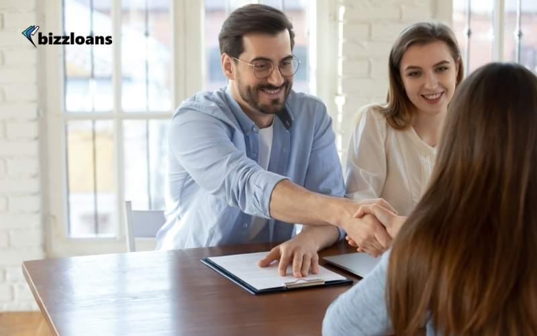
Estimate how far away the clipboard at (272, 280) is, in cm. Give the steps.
Endpoints: (201, 260), (351, 282)
Real size ≈ 34.9 cm
Apparent size = sqrt((351 - 201)^2 + (282 - 260)^2) = 152 px
Focal length ≈ 730 px
Depth = focal length * real size / apparent size = 730 * 34.9 / 152 = 167.6 cm
